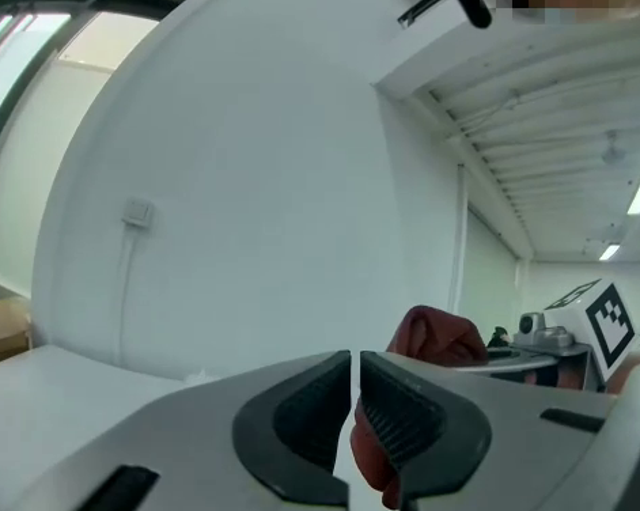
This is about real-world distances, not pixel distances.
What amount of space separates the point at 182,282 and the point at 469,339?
766 millimetres

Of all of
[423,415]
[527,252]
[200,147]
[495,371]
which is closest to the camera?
[423,415]

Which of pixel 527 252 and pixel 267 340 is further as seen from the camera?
pixel 527 252

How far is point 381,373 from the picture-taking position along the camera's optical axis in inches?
3.56

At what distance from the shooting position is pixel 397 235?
109.5cm

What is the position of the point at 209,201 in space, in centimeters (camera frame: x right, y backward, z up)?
(-38.6, -67.5, 18.5)

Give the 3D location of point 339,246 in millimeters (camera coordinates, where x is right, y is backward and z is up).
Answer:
(84, -913, 40)

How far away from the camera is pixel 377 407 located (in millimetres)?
87

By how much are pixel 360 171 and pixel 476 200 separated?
1.805 m

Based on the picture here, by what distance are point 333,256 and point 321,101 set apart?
2.477 ft

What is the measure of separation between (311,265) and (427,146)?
4.018ft

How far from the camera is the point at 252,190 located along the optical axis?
73.9 cm

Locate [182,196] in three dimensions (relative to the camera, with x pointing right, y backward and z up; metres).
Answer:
(-0.471, -0.633, 0.198)

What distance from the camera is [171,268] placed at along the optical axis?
2.032ft

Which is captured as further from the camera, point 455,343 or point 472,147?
point 472,147

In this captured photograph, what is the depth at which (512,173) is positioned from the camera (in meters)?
1.442

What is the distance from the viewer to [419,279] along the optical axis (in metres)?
1.194

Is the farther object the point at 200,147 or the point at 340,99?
the point at 340,99

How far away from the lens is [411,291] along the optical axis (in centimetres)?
115.0

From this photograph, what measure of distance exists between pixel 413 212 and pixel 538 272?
4.504 m

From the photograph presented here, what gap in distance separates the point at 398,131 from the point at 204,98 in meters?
1.068

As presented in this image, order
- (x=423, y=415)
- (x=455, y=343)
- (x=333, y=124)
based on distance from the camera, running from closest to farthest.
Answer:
(x=423, y=415), (x=455, y=343), (x=333, y=124)

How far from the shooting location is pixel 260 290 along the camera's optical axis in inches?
29.40
